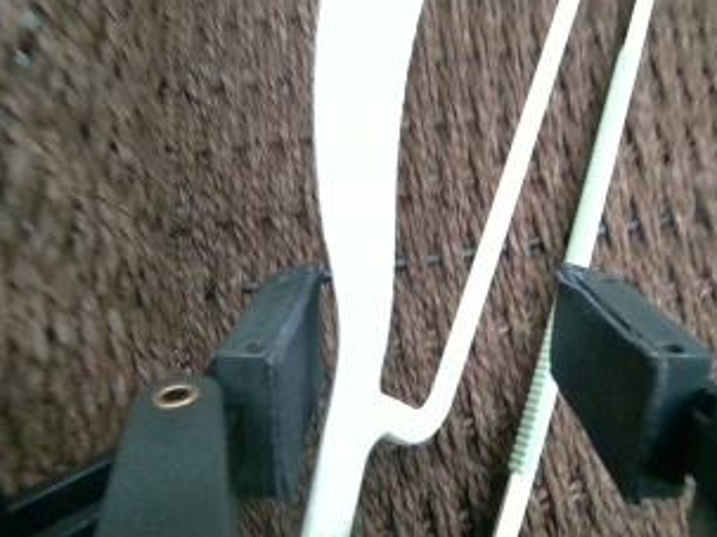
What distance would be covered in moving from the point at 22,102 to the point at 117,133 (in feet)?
0.14

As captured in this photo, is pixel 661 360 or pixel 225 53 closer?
pixel 661 360

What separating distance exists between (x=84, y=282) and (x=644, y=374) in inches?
3.93

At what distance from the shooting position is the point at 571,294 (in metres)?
0.09

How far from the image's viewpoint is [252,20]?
195mm

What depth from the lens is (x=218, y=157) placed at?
17.9cm

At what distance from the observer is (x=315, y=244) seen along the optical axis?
171 millimetres

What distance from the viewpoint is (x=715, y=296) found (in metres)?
0.17

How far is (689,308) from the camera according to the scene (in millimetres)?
166

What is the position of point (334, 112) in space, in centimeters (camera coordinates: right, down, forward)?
(-0.3, -2.1, 6.9)

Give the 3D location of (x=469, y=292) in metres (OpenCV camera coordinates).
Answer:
(0.037, 0.008, 0.167)

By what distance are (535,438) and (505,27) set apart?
0.15m

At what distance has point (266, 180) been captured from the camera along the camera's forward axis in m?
0.18

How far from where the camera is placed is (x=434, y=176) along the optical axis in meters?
0.18

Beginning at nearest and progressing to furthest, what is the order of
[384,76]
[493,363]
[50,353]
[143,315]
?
[384,76] → [50,353] → [143,315] → [493,363]

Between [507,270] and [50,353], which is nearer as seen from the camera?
[50,353]

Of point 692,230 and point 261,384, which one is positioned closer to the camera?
point 261,384

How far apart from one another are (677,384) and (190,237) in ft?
0.48

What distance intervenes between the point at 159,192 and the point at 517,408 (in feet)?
0.42

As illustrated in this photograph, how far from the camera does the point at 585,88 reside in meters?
0.19

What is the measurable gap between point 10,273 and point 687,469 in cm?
10.1

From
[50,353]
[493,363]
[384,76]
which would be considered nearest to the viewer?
[384,76]

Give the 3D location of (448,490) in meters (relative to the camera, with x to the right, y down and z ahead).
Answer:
(0.027, 0.066, 0.151)
